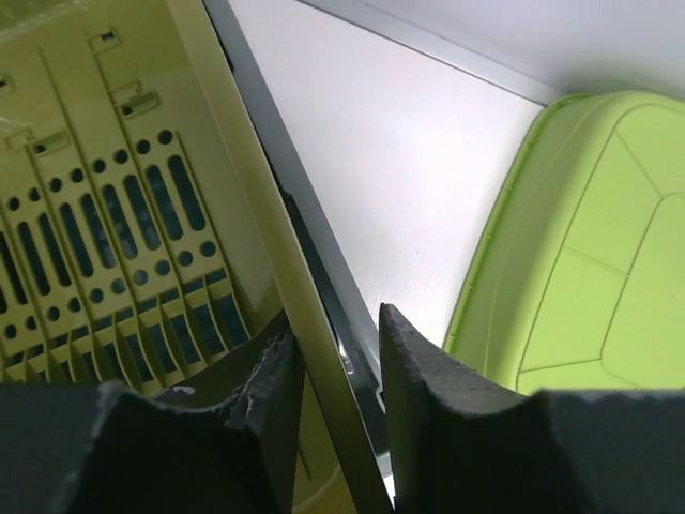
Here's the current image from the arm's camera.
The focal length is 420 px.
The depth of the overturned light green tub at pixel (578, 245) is 0.333 m.
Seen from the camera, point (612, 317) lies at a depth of 0.339 m.
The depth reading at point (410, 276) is 0.404 m.
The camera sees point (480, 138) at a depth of 0.408 m.
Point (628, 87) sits 0.369 m from the camera.
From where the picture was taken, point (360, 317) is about 0.397 m away.
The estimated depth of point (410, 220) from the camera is 0.403 m.
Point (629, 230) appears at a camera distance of 0.338 m.
